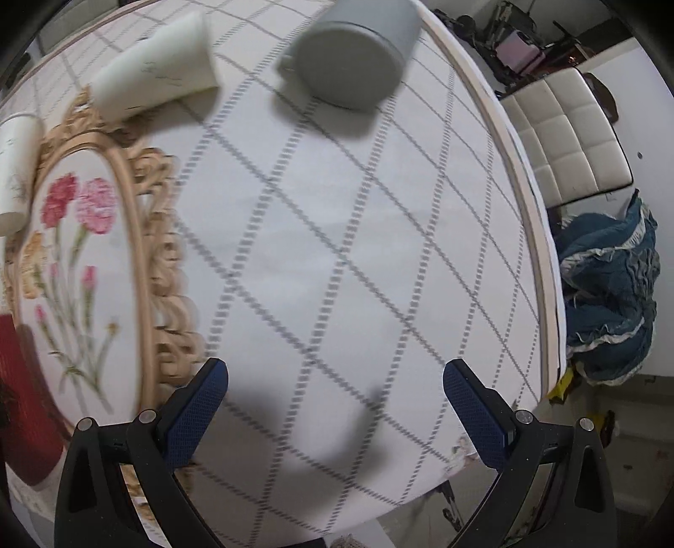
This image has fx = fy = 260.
The surface at (526, 165) is how far from the surface at (182, 354)?
386 millimeters.
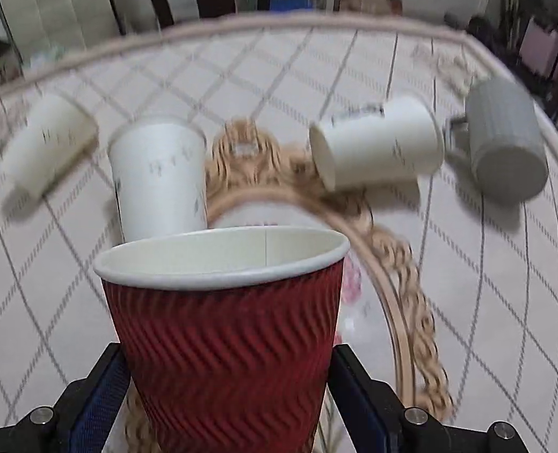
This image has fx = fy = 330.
The surface at (139, 379) is how far from the surface at (96, 407)?
17 millimeters.
